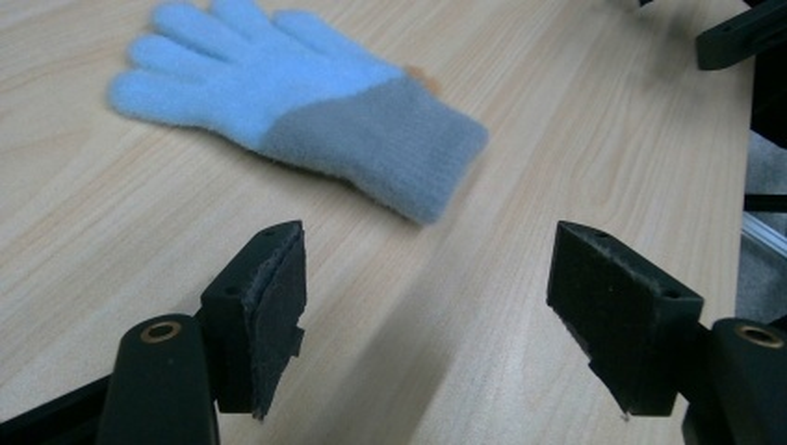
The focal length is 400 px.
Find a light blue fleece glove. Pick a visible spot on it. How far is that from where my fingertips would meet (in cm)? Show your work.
Where the fingertips would meet: at (428, 249), depth ≈ 11.4 cm
Light blue fleece glove: at (244, 75), depth ≈ 14.9 cm
Forward = object depth - fingertip depth = 14.9 - 11.4 = 3.5 cm
Right of the fingertips ≈ -6.5 cm
Down from the fingertips ≈ -6.2 cm
Distance = √(forward² + right² + down²) = √(3.5² + (-6.5)² + (-6.2)²) = 9.6 cm
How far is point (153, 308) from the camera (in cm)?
11.3
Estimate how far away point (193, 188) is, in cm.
13.3
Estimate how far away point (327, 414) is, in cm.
11.1
